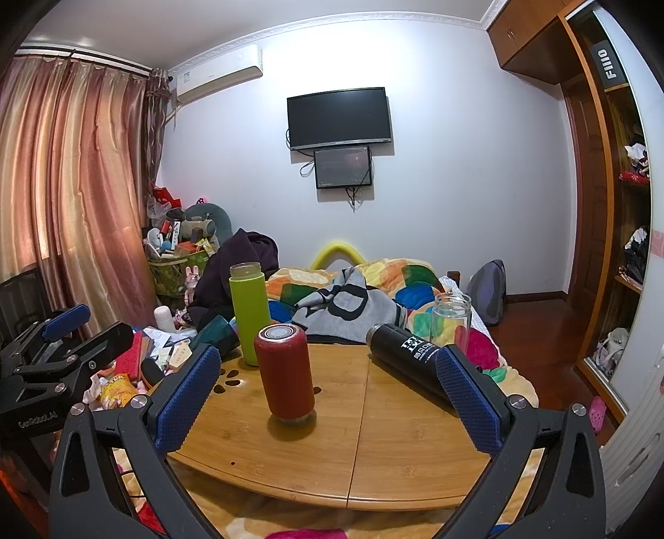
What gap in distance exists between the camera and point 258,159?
1849 mm

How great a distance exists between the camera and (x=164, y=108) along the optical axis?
5.687 feet

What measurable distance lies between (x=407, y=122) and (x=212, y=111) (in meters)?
1.65

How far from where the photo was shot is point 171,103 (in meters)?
1.77

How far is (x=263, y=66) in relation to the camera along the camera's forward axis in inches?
62.23

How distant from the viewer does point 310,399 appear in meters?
0.29

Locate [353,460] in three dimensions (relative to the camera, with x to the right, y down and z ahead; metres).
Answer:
(0.031, 0.206, 0.231)

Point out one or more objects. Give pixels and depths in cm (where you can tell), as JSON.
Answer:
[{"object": "black flask", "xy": [408, 359], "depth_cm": 35.0}, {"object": "colourful quilt", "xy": [398, 286], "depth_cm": 100.8}, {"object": "clear glass jar", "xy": [451, 321]}, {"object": "table", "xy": [373, 448], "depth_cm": 24.5}]

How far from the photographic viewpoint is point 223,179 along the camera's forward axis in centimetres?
194.1

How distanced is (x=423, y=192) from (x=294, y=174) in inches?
38.51

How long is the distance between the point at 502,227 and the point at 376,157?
3.721 feet

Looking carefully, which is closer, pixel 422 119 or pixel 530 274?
pixel 422 119

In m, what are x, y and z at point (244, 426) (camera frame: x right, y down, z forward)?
(-0.108, 0.200, 0.285)

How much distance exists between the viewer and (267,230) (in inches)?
79.39

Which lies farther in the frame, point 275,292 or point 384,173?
point 384,173

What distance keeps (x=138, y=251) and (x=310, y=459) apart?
6.723 ft

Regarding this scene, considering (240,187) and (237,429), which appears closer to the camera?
(237,429)

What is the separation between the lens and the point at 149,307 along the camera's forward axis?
168.6 cm
